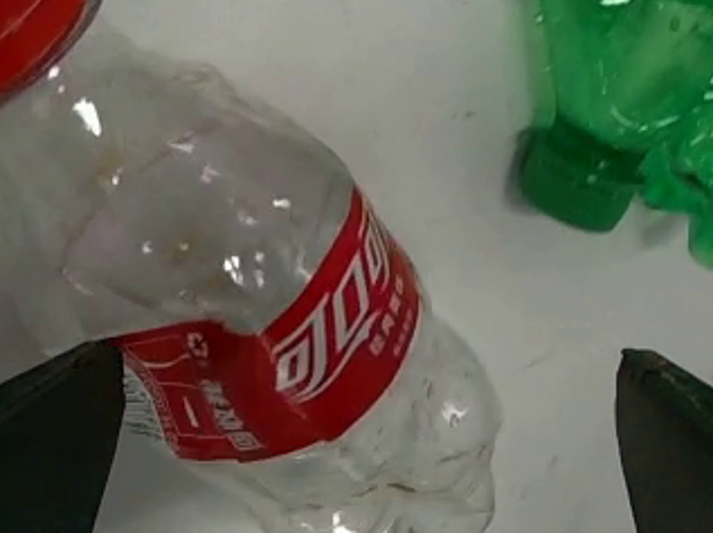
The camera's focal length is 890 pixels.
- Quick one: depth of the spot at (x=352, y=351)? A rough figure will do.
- Close to 0.16 m.
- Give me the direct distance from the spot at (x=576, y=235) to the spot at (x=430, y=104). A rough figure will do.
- Just about 0.08 m.
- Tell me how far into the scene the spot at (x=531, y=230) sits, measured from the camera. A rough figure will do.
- Approximately 0.26 m.
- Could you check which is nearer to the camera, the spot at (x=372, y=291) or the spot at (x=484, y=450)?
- The spot at (x=372, y=291), I think.
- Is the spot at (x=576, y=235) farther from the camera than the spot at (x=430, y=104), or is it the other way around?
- the spot at (x=576, y=235)
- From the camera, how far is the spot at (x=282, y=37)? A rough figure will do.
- 0.19 m.
